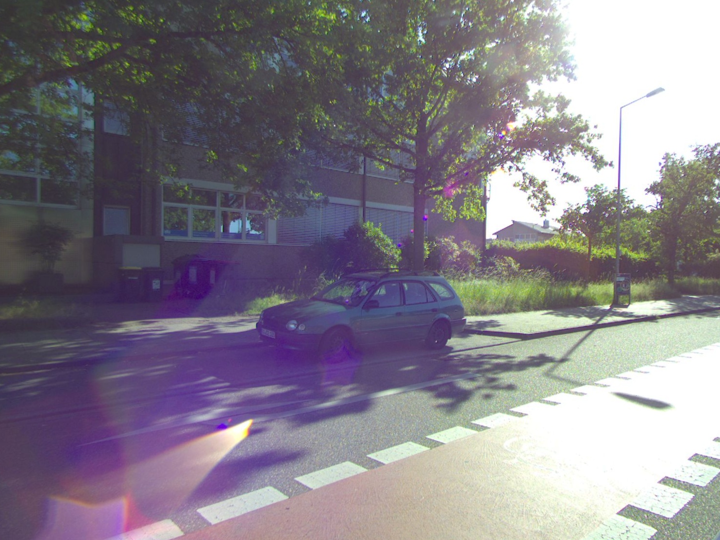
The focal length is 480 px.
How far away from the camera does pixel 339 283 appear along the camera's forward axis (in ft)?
30.9

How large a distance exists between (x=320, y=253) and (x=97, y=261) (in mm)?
8164

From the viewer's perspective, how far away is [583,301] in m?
18.7

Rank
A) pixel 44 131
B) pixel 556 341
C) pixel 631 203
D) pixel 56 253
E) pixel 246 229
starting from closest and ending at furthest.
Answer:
pixel 44 131
pixel 556 341
pixel 56 253
pixel 246 229
pixel 631 203

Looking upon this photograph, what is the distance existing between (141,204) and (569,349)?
16272 mm

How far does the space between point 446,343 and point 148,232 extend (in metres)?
13.7

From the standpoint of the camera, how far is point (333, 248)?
18.6m

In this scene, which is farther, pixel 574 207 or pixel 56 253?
pixel 574 207

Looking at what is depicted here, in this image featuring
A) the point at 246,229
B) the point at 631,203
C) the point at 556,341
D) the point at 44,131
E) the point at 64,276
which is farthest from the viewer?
the point at 631,203

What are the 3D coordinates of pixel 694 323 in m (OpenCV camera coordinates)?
(9.78, 1.50, 13.89)

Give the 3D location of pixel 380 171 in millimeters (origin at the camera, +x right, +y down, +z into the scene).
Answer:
(1162, -5141, 26193)

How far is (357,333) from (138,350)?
11.6 ft

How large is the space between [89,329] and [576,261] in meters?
25.4

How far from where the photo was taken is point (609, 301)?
1970cm

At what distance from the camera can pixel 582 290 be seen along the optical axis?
21.7 meters

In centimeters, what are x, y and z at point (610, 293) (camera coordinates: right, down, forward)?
(1091, 99, 2082)

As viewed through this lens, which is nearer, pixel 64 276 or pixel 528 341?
pixel 528 341

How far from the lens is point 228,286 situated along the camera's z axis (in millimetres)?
13785

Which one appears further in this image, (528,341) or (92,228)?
(92,228)

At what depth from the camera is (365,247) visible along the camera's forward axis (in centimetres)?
1824

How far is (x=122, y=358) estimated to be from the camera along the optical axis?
745 centimetres

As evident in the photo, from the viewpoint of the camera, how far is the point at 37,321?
8989mm

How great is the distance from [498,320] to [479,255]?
14.7 m
